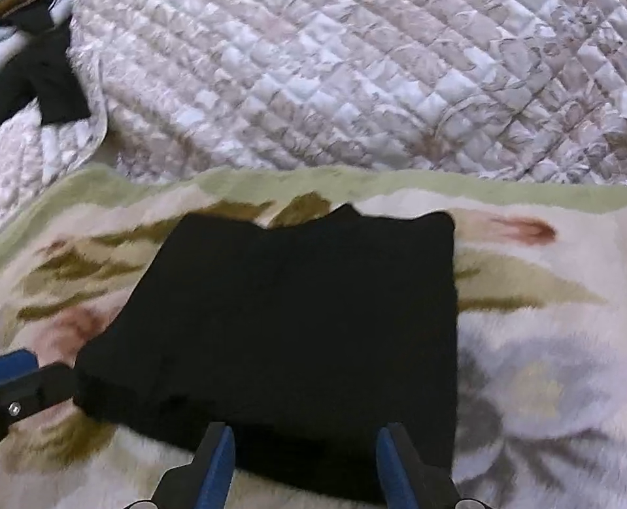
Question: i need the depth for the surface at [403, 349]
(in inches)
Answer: 7.1 in.

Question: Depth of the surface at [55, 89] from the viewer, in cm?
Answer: 51.0 cm.

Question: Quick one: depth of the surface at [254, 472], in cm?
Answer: 16.1 cm.

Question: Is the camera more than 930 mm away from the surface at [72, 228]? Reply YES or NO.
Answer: NO.

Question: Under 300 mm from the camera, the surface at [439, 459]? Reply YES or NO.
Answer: YES.

